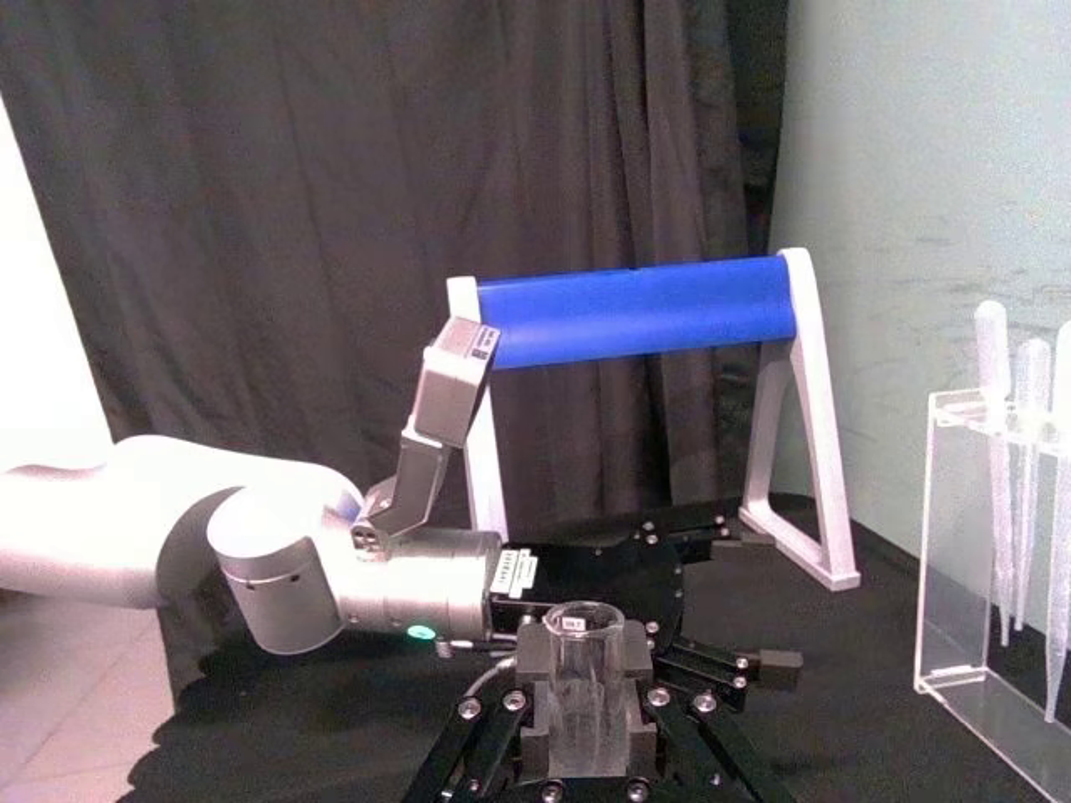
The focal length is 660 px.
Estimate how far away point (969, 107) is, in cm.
79.2
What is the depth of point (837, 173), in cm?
106.1
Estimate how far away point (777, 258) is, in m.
0.55
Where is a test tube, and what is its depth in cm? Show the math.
Location: (589, 736)
Opposite edges: (549, 690), (623, 687)
Apparent size = √((623 - 549)² + (690 - 687)²) = 74 px
True size ≈ 1.6 cm
Depth = focal length · true size / apparent size = 660 · 1.6 / 74 = 14.3 cm
